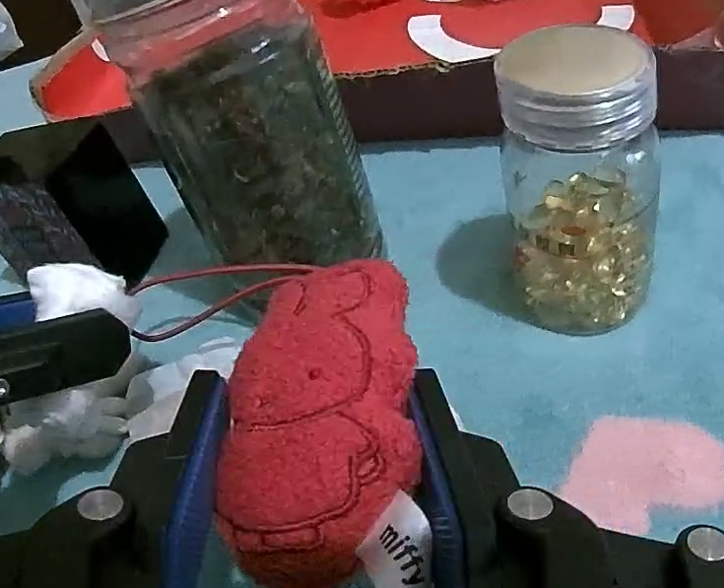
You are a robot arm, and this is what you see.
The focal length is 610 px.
**Question:** Not the pixel distance, the real one: how far is point 35,463 from point 336,490?
**Answer:** Approximately 13.7 centimeters.

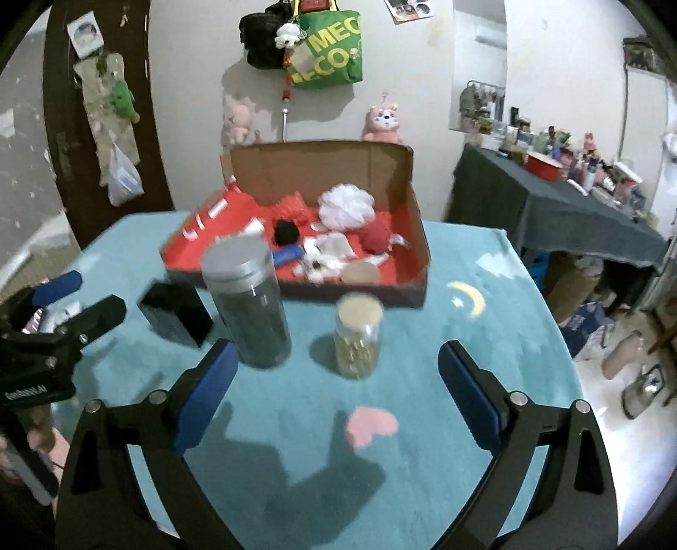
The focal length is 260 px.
**Question:** Not the pixel distance, the real one: how far is point 186,330 from point 302,149?
**Answer:** Approximately 36.1 centimeters.

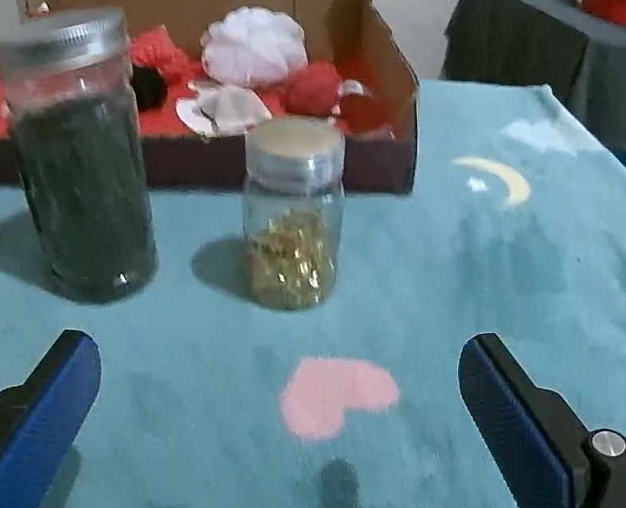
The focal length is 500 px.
**Question:** Not the pixel distance, the real one: how far is point 237,19 from point 274,158?
**Answer:** Approximately 28.5 centimeters.

